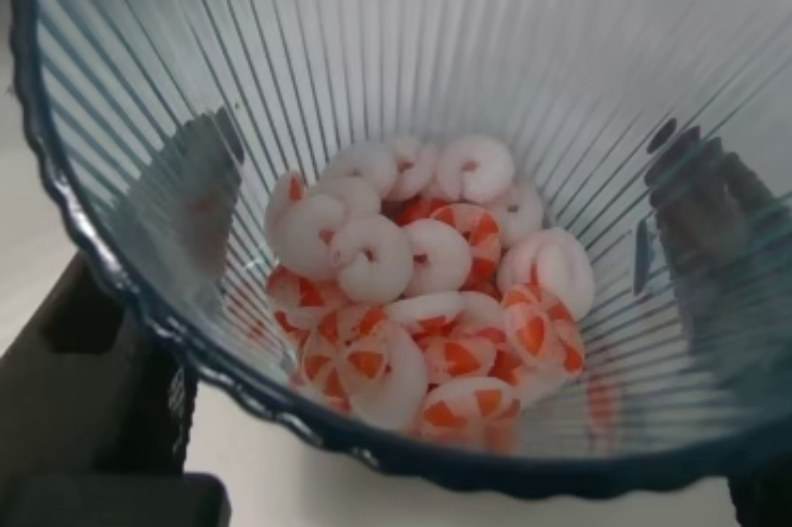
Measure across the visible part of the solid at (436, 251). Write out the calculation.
Real size ≈ 1.4 cm
Endpoints: (436, 221), (438, 291)
Size in pixels = √((438 − 436)² + (291 − 221)²) = 70 px
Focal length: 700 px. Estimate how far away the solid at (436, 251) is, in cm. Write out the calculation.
Depth = focal length × real size / size in pixels = 700 × 1.4 / 70 = 14.0 cm
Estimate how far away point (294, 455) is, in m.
0.142
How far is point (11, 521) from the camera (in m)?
0.060
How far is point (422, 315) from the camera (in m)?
0.125
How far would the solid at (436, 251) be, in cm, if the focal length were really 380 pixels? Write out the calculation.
Depth = focal length × real size / size in pixels = 380 × 1.4 / 70 = 7.6 cm
